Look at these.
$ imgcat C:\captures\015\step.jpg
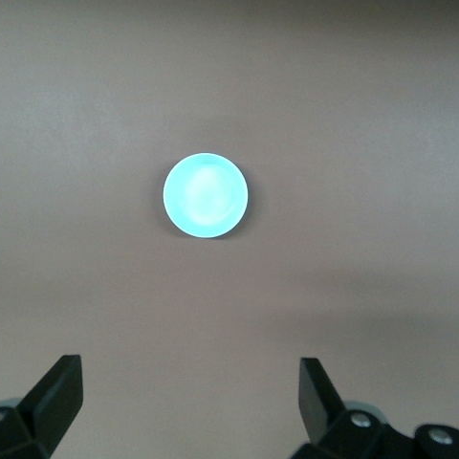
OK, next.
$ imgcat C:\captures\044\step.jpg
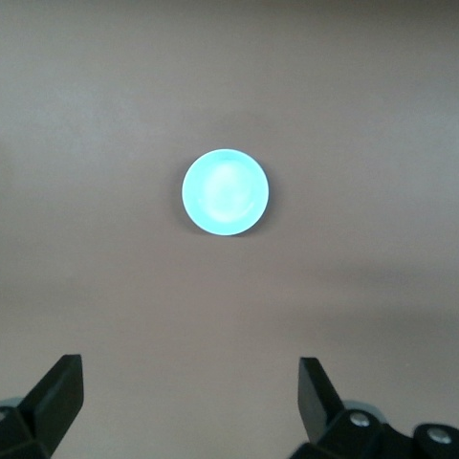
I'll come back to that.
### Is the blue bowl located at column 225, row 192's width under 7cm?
nope

